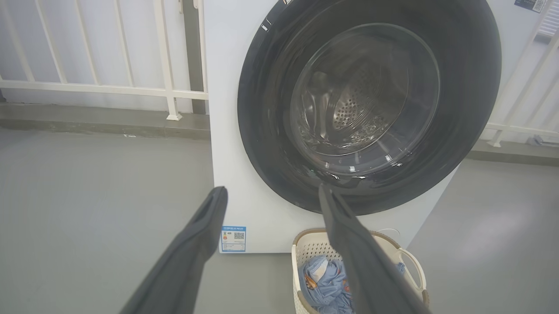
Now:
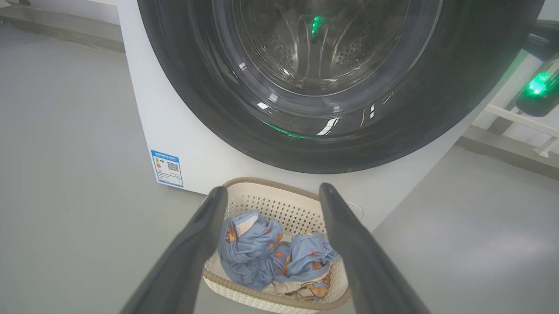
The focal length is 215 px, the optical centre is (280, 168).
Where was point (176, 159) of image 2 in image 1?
[243, 229]
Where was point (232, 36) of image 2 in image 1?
[296, 131]
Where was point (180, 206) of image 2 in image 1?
[248, 270]
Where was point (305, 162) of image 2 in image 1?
[361, 208]
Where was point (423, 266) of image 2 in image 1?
[451, 264]
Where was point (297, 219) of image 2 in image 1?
hidden
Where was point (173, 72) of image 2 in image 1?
[260, 165]
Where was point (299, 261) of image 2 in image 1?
hidden
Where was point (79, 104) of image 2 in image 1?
[106, 194]
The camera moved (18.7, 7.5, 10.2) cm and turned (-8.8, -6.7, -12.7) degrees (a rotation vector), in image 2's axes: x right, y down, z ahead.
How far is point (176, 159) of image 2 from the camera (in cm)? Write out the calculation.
Match in image 1: (243, 229)
Lens distortion: small
With the camera's turn undone = (243, 229) rotated by (8.8, 6.7, 12.7) degrees = (261, 188)
Shift in x = 261 - 176 = 85 px
Pixels from centre = 261 - 280 = -19 px
Depth = (focal length * move right - pixels from centre * move ahead) / shift = (215 * 18.7 - (-19) * 10.2) / 85 = (4020.5 - (-193.8)) / 85 = 4214.3 / 85 = 49.6 cm
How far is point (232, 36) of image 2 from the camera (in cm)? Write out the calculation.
Match in image 1: (296, 131)
Lens distortion: small
With the camera's turn undone = (296, 131) rotated by (8.8, 6.7, 12.7) degrees = (335, 103)
Shift in x = 335 - 232 = 103 px
Pixels from centre = 335 - 280 = 55 px
Depth = (focal length * move right - pixels from centre * move ahead) / shift = (215 * 18.7 - 55 * 10.2) / 103 = (4020.5 - 561) / 103 = 3459.5 / 103 = 33.6 cm
